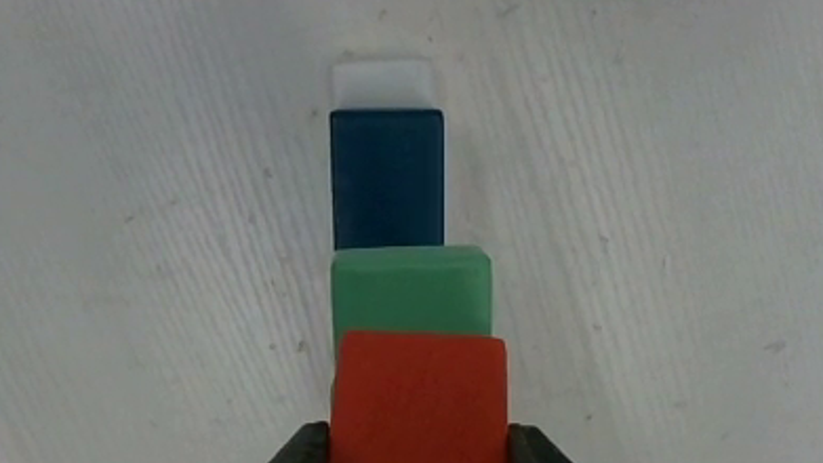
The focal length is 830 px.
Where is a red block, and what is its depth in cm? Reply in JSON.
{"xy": [422, 398], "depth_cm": 14.1}
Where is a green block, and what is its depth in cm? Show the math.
Pixel: (407, 289)
Edges: (334, 299), (491, 290)
Apparent span = sqrt((491 - 334)^2 + (299 - 290)^2) = 157 px
Real span ≈ 2.9 cm
Depth = focal length * real span / apparent span = 830 * 2.9 / 157 = 15.3 cm
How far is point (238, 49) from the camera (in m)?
0.247
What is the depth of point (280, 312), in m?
0.269
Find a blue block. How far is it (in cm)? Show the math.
Pixel: (384, 150)
Edges: (333, 179), (443, 179)
Apparent span = 443 - 333 = 110 px
Real span ≈ 2.9 cm
Depth = focal length * real span / apparent span = 830 * 2.9 / 110 = 21.9 cm
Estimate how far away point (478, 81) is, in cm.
25.2
